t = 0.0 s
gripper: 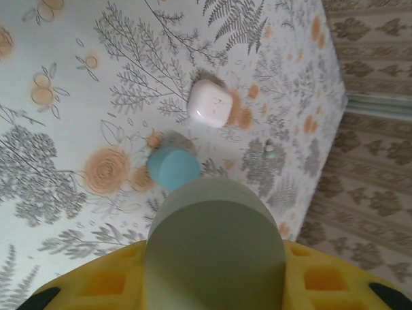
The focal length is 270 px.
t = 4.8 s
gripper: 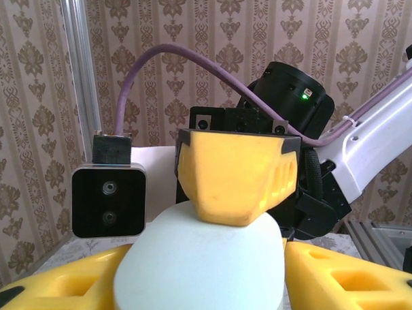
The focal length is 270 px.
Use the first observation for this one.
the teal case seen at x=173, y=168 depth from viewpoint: 25 cm
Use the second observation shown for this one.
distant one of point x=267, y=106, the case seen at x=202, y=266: point x=267, y=106
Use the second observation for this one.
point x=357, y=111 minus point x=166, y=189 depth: 10 cm
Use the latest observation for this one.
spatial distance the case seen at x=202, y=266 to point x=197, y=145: 4 cm
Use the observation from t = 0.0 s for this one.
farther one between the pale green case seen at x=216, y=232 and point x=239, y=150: point x=239, y=150
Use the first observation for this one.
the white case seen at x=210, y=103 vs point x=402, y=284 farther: point x=402, y=284
